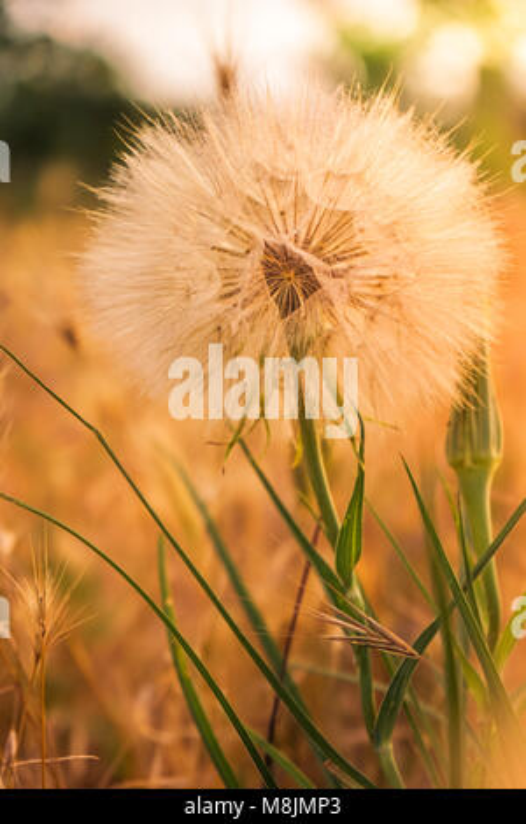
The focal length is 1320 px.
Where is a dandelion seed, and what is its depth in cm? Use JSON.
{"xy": [297, 246], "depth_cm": 29.7}
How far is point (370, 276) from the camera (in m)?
0.298
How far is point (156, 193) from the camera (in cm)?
30.9
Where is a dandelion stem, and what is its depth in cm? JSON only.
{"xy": [355, 586], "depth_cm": 29.4}
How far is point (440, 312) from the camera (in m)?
0.303
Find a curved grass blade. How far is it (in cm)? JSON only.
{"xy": [463, 612], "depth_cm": 27.6}
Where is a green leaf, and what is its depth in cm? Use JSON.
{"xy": [190, 686], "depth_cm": 32.3}
